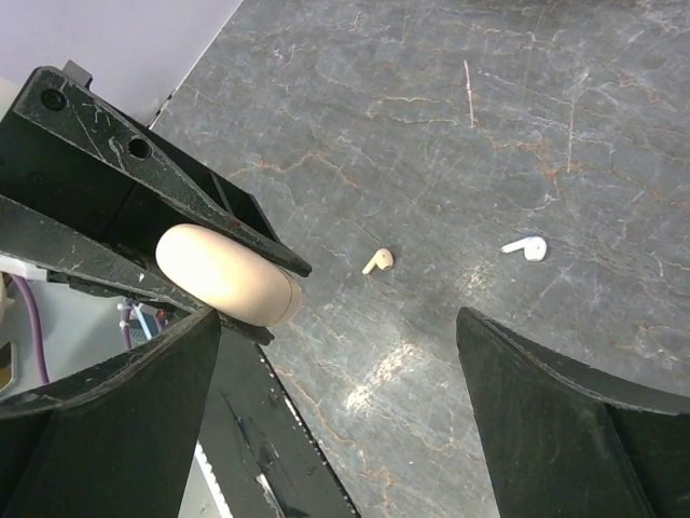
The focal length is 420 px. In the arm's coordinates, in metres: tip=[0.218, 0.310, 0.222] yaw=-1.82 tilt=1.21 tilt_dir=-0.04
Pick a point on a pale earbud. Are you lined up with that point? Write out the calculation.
Pale earbud: at (382, 259)
Spot straight below the gripper: (471, 354)
Gap right in the picture ≈ -0.067 m
Gap up in the picture ≈ 0.083 m
Picture right, in the arm's axes = (cos(yaw), sin(yaw)) = (cos(-1.82), sin(-1.82)) = (-0.247, -0.969)
Picture up, in the arm's axes = (-sin(yaw), cos(yaw)) = (0.969, -0.247)
Move = gap right * picture right + gap up * picture up = -0.067 * (-0.247, -0.969) + 0.083 * (0.969, -0.247) = (0.097, 0.044) m
New position = tip + move = (0.218, 0.310) + (0.097, 0.044) = (0.315, 0.354) m
Length of the move = sqrt(0.097^2 + 0.044^2) = 0.107 m
Lined up (within 0.02 m)? 0.107 >= 0.02, so no
